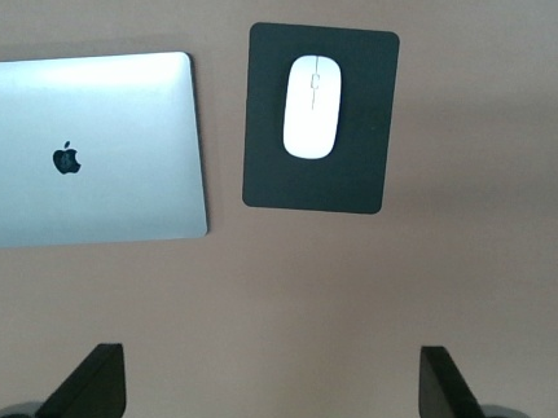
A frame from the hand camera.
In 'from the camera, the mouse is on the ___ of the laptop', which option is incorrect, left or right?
left
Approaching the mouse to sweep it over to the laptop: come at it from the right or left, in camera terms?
right
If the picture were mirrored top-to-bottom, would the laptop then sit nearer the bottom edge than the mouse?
no
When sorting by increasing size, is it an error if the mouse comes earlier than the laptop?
no
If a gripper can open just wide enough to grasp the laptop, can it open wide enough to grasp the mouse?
yes
